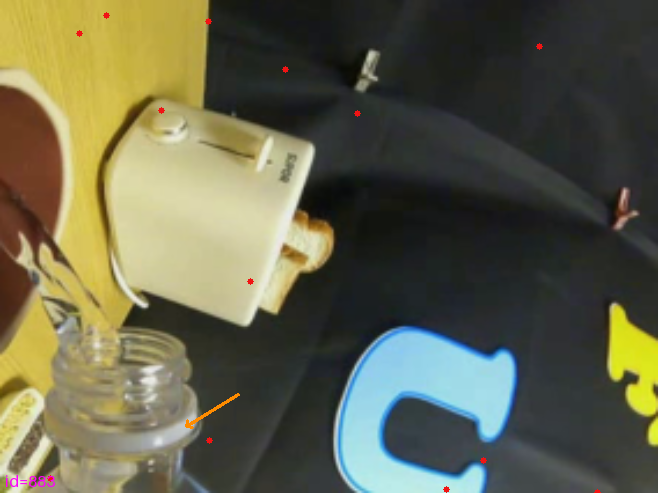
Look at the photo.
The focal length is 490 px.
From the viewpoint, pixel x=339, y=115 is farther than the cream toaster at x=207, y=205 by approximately 610 mm.
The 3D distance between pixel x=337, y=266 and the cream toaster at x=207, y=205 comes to 426 mm.
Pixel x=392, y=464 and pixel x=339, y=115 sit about 721 mm from each other.
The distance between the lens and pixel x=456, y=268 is 843 mm.
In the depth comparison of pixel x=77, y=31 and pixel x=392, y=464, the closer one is pixel x=77, y=31.
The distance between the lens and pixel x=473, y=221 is 928 mm.
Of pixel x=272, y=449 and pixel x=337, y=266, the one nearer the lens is pixel x=272, y=449.
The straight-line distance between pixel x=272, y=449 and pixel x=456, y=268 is 472 mm.
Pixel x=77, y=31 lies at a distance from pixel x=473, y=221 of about 802 mm.
